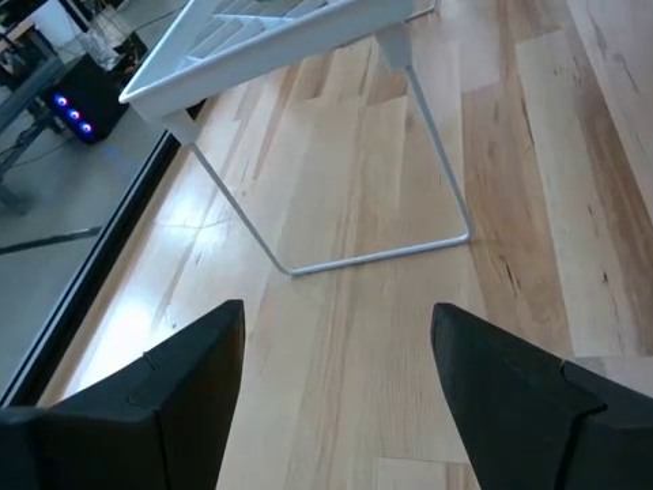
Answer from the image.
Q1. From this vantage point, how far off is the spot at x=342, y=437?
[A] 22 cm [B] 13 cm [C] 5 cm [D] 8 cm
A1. [A]

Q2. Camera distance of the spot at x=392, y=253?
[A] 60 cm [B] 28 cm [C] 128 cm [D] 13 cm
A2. [B]

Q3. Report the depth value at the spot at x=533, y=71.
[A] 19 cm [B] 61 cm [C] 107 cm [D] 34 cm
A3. [D]

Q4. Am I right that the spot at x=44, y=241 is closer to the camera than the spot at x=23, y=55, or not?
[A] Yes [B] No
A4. [A]

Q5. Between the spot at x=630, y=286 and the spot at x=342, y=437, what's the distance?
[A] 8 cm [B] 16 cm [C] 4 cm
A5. [B]

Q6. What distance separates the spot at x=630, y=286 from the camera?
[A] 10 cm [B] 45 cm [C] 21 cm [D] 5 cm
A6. [C]

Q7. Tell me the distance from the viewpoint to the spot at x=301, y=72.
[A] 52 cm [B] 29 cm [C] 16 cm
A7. [A]

